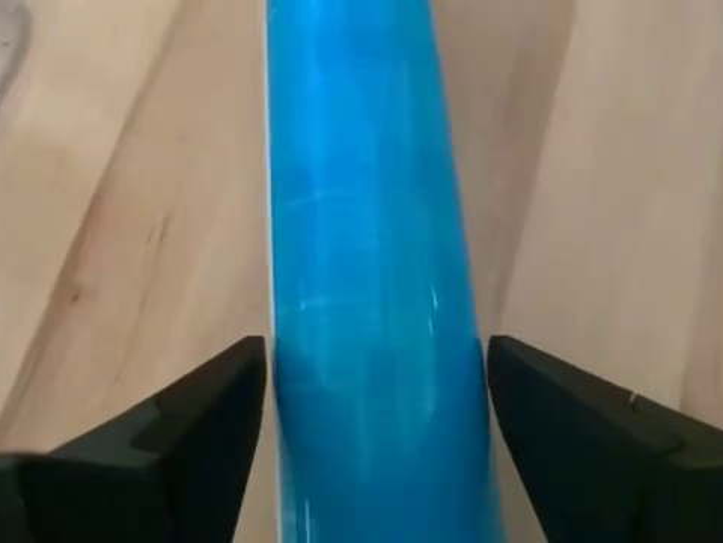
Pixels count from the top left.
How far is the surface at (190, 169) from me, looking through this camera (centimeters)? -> Approximately 16.3 centimeters.
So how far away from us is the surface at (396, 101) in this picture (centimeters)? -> Approximately 11.1 centimeters.
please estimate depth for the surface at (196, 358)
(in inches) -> Approximately 5.8 inches.
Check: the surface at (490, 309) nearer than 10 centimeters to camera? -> No.
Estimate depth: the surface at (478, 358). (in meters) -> Approximately 0.106 meters.
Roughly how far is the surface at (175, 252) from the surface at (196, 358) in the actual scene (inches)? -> Approximately 1.4 inches.
